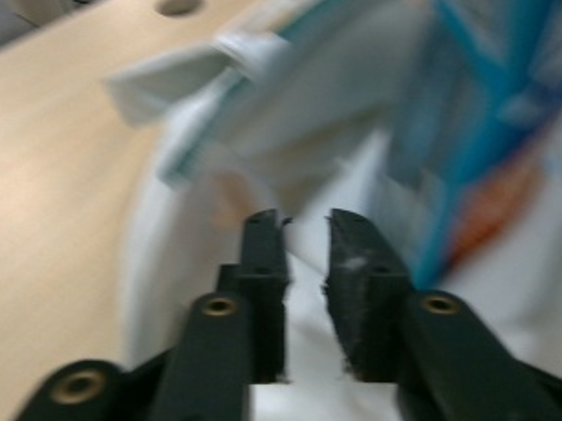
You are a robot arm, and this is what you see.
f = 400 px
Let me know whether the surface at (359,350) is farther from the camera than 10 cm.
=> No.
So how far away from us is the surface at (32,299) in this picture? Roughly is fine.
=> Roughly 21 cm.
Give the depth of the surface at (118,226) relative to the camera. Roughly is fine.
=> Roughly 24 cm.
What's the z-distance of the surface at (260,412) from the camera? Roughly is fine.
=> Roughly 17 cm.
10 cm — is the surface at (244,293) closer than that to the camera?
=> Yes.
